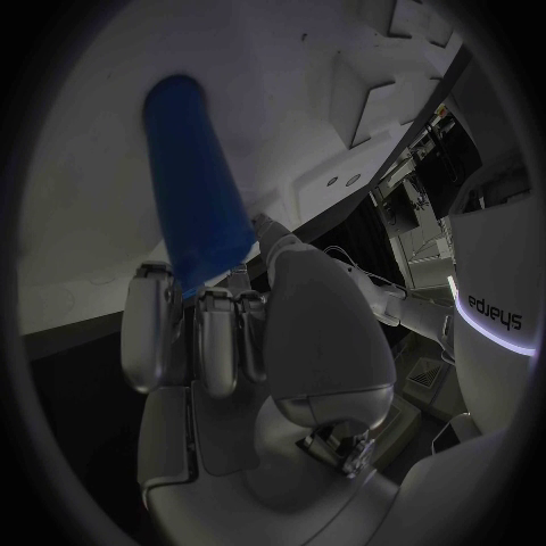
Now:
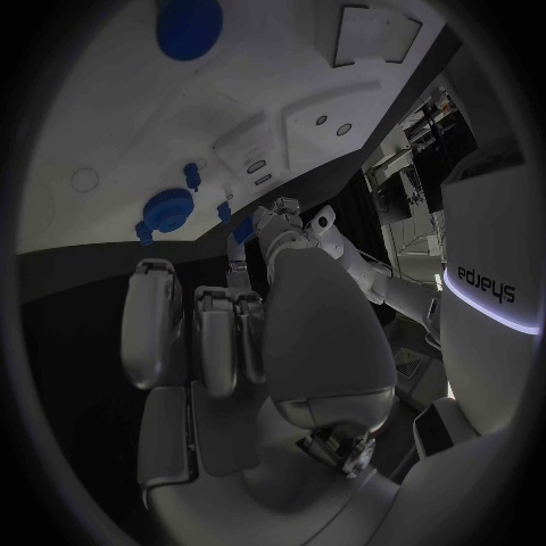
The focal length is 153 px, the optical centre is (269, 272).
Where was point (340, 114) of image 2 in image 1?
[350, 170]
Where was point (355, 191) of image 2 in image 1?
[362, 212]
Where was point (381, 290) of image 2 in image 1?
[396, 312]
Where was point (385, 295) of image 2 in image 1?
[399, 316]
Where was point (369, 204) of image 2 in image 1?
[376, 220]
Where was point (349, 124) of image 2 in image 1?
[358, 174]
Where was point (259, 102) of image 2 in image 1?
[273, 182]
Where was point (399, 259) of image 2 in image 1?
[411, 268]
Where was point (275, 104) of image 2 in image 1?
[288, 178]
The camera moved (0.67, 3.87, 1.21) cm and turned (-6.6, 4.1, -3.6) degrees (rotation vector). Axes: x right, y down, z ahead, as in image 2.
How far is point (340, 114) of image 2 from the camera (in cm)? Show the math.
Match in image 1: (350, 170)
Lens distortion: too large to triangulate
Estimated depth ≈ 11.9 cm
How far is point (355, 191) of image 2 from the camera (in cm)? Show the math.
Match in image 1: (362, 212)
Lens distortion: too large to triangulate
Estimated depth ≈ 125.9 cm
